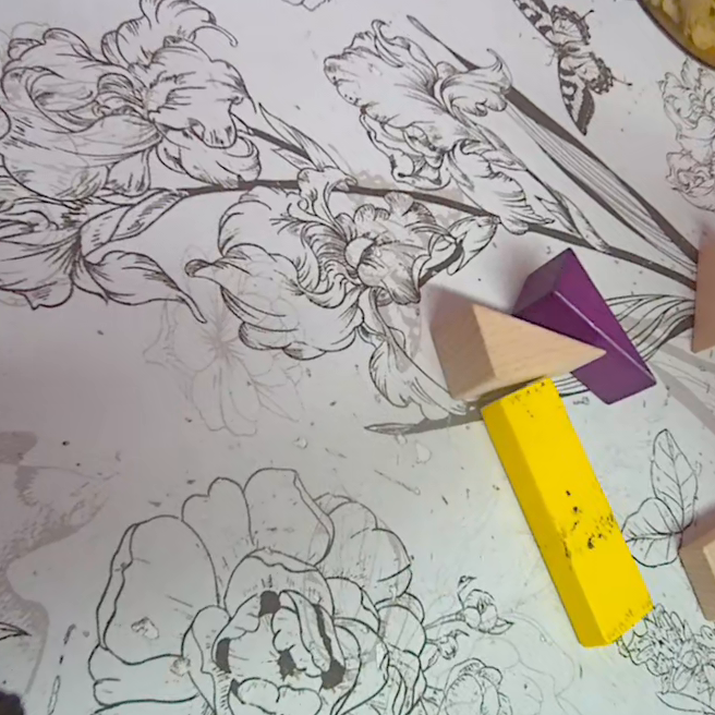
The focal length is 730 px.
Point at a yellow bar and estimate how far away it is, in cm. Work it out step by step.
Pixel: (534, 436)
Opposite edges: (531, 530), (605, 498)
Apparent size = √((605 - 531)² + (530 - 498)²) = 81 px
Actual size ≈ 3.2 cm
Distance from the camera = focal length · actual size / apparent size = 730 · 3.2 / 81 = 28.8 cm
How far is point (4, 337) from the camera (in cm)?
21.4
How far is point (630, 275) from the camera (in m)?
0.365
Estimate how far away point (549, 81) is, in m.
0.391
